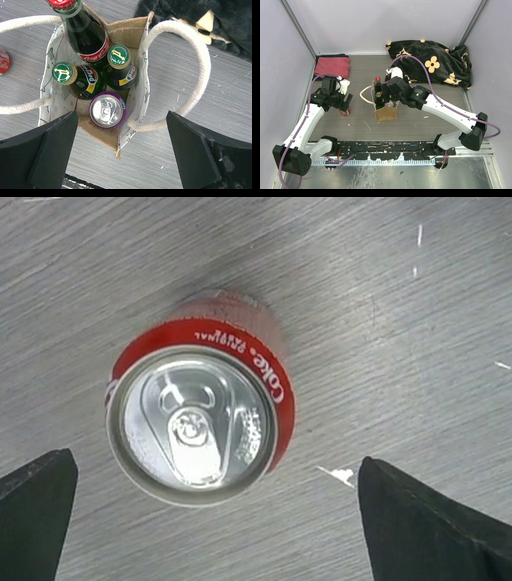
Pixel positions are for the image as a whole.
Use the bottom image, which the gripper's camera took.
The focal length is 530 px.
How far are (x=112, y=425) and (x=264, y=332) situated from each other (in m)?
0.066

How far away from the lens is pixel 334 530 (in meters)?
0.300

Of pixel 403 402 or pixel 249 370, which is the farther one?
pixel 403 402

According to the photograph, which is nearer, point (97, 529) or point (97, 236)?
point (97, 236)

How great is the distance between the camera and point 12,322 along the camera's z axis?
0.895 ft

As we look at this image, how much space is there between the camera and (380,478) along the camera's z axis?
5.06 inches

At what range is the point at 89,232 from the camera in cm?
25.9

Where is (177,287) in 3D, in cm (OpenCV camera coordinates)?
(-4.0, -5.1, 26.5)

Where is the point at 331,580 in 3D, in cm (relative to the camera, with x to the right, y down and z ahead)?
(4.4, 11.3, 31.0)

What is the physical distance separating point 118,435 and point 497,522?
11.3cm

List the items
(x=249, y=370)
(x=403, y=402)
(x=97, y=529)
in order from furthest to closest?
(x=97, y=529) > (x=403, y=402) > (x=249, y=370)

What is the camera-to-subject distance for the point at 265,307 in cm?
25.8

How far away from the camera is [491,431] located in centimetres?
28.0

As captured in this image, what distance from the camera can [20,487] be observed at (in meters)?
0.107

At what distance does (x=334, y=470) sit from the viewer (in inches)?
11.41

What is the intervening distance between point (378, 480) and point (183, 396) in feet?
0.208

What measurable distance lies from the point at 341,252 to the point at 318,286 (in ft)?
0.062
